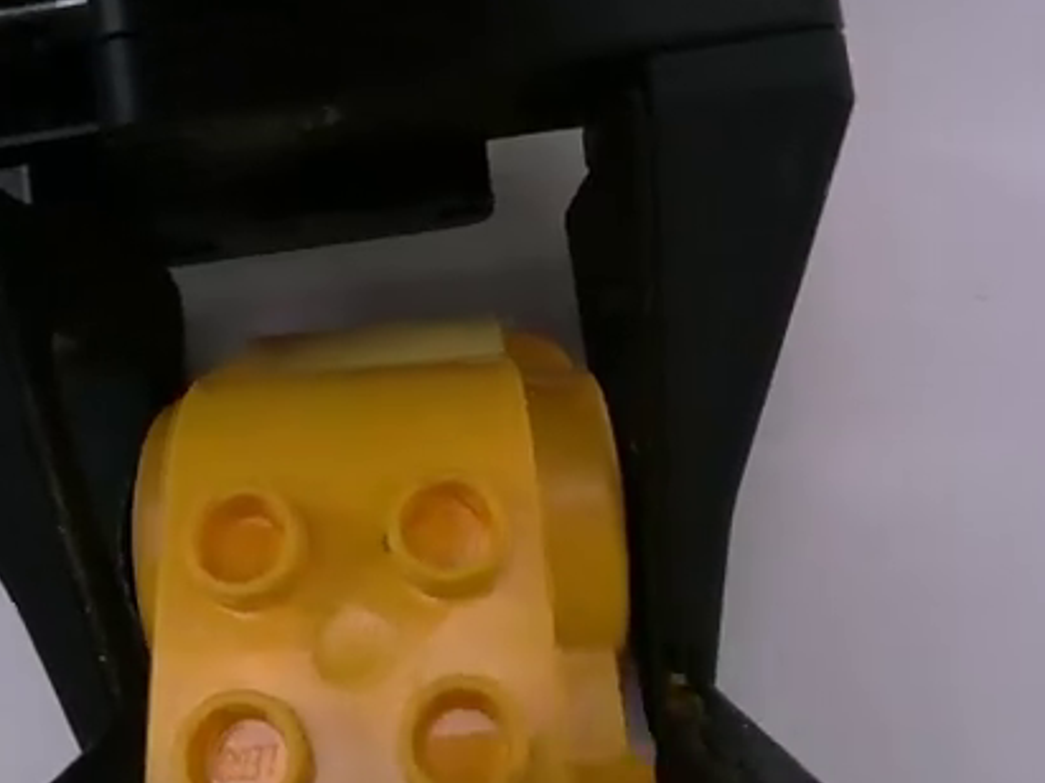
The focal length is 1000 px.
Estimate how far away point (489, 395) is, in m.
0.088
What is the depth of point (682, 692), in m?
0.089
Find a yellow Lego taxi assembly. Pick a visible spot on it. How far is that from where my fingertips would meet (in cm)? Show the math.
Where the fingertips would meet: at (432, 735), depth ~ 9.5 cm
Yellow Lego taxi assembly: at (352, 713), depth ~ 7.9 cm
Forward = object depth - fingertip depth = 7.9 - 9.5 = -1.6 cm
Right of the fingertips ~ -0.7 cm
Down from the fingertips ~ -0.7 cm
Distance = sqrt(forward**2 + right**2 + down**2) = sqrt((-1.6)**2 + (-0.7)**2 + (-0.7)**2) = 1.9 cm
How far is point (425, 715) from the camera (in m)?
0.078
